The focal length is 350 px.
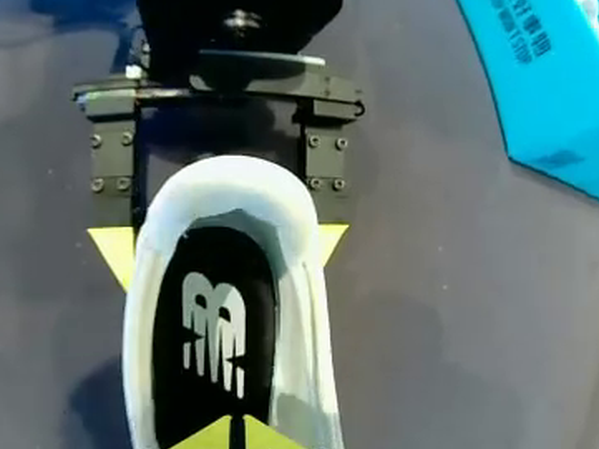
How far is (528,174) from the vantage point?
0.961 feet

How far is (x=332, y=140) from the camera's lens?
0.545 feet

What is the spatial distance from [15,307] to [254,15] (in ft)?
0.657

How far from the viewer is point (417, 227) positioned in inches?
9.38

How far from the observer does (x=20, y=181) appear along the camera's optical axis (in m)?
0.168

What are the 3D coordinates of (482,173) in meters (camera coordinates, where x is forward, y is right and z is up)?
(0.269, 0.156, 0.050)

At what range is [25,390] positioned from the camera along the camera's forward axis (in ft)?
0.476

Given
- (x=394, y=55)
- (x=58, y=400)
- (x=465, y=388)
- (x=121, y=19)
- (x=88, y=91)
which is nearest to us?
(x=88, y=91)

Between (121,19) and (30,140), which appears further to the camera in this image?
(121,19)

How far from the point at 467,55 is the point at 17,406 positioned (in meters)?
0.476

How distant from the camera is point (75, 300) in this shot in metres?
0.167

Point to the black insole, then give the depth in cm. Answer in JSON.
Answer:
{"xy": [216, 327], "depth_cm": 15.1}

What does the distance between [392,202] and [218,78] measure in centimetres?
14.5

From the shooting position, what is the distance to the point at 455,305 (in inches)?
9.38

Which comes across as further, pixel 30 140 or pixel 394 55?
pixel 394 55

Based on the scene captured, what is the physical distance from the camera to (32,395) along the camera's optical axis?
5.75 inches

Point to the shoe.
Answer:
[302, 317]

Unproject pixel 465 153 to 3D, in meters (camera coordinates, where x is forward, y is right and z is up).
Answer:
(0.267, 0.139, 0.064)

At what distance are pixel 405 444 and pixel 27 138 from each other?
339 millimetres
